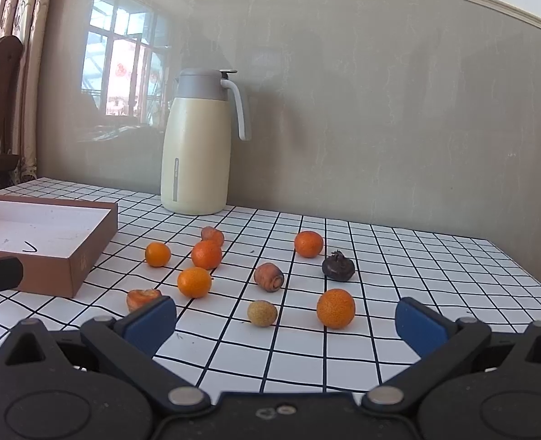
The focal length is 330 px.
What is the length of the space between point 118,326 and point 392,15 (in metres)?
0.769

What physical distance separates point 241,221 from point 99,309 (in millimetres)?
369

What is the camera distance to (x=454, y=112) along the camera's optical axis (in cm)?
64.2

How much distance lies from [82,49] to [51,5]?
0.241 metres

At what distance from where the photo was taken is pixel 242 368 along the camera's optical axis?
0.860ft

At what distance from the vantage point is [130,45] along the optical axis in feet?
2.345

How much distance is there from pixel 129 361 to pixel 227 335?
249mm

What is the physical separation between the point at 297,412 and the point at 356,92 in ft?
2.326

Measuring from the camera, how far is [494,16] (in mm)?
559

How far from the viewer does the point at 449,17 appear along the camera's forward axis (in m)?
0.585

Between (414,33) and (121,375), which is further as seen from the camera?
(414,33)

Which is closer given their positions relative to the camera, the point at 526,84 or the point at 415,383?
the point at 415,383

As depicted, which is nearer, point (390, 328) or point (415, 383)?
point (415, 383)

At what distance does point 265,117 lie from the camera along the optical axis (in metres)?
0.712

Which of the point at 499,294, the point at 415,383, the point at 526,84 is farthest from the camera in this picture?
the point at 526,84

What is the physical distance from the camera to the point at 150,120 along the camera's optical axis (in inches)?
29.73

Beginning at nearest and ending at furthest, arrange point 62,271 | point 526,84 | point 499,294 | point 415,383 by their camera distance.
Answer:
1. point 415,383
2. point 62,271
3. point 499,294
4. point 526,84

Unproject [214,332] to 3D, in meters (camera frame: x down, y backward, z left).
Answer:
(0.107, -0.307, 0.054)

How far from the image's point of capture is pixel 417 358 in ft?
0.933

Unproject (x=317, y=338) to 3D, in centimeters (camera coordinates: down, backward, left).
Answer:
(11.5, -31.3, -4.5)

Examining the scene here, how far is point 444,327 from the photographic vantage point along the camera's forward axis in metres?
0.093

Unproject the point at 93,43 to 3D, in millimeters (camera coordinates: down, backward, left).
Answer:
(-466, -725, 476)

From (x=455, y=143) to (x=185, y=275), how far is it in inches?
24.76
